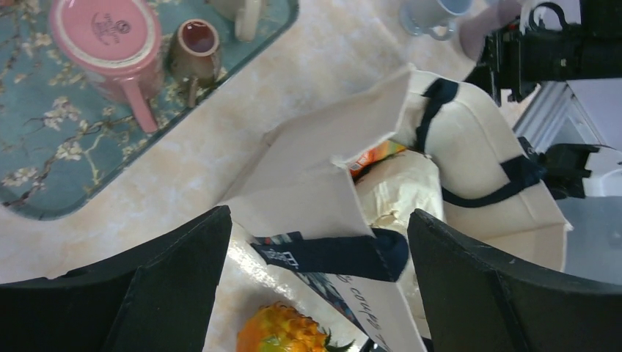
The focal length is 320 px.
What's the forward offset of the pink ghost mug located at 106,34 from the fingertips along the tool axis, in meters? That'd be 0.20 meters.
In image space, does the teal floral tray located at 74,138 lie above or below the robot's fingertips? The teal floral tray located at 74,138 appears above the robot's fingertips in the photo.
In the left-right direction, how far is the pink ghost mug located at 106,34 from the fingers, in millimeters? Estimate: 190 millimeters to the left.
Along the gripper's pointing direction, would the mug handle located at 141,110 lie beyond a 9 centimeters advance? yep
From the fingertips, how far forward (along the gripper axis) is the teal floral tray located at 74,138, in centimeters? Looks like 19 centimeters.
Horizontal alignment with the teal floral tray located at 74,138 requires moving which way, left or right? My answer: left.
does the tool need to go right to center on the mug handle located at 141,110 nope
